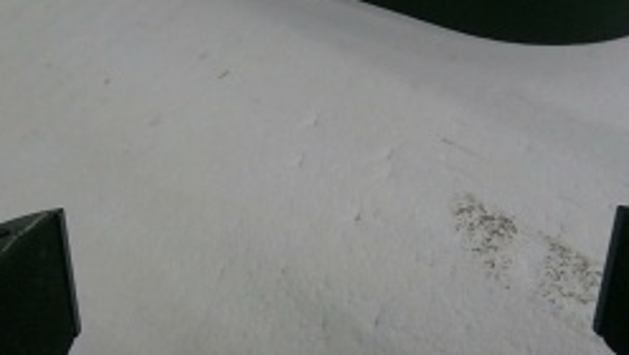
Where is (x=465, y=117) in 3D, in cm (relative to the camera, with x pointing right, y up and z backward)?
(5.0, 2.0, -18.9)

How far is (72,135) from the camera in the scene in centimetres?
18.6

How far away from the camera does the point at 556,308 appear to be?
0.144m

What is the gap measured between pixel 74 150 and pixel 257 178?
2.53 inches

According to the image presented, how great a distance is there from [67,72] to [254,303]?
0.125 meters

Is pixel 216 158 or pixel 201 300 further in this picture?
pixel 216 158

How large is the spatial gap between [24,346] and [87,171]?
0.111 m

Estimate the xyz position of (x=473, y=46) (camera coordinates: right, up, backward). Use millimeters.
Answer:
(59, 49, -214)

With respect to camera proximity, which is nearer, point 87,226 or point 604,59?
point 87,226

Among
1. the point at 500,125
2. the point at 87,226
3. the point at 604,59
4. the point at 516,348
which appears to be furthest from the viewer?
the point at 604,59

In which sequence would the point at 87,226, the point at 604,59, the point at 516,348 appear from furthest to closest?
the point at 604,59 > the point at 87,226 > the point at 516,348

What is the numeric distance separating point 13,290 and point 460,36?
0.617ft

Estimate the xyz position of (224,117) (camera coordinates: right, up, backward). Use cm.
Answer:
(-3.1, 2.0, -19.1)

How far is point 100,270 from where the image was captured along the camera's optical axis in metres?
0.151

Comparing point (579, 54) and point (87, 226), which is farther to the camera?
point (579, 54)

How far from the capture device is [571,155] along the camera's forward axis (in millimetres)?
178

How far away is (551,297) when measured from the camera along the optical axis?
0.146 m

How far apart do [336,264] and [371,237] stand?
14 millimetres

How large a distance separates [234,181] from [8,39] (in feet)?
0.417

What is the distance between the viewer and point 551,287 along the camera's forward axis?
0.148 m

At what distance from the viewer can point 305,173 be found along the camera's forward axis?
6.85 inches

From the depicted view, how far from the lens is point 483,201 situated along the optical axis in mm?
166

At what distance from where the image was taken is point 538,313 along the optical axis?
143 millimetres
